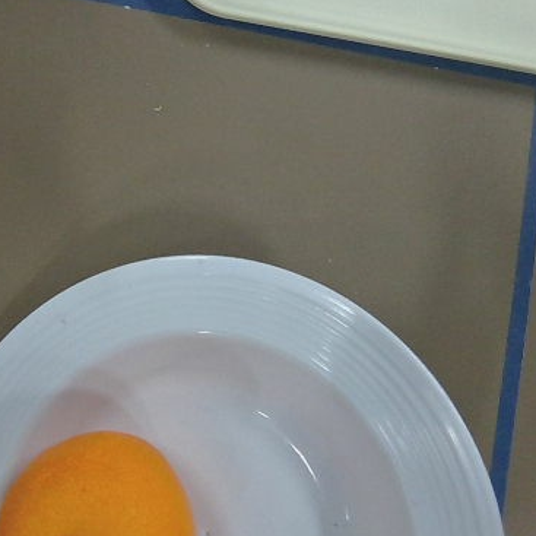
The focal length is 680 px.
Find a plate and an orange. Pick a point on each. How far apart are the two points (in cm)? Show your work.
Plate: pixel (324, 457), depth ≈ 31.1 cm
Orange: pixel (94, 519), depth ≈ 26.2 cm
Difference across the image ≈ 9.7 cm
Depth difference = 31.1 - 26.2 = 4.9 cm
Total distance = √(difference across the image² + depth difference²) = √(9.7² + 4.9²) = 10.9 cm
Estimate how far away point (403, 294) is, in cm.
32.9
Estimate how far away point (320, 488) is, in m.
0.311
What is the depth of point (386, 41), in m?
0.312
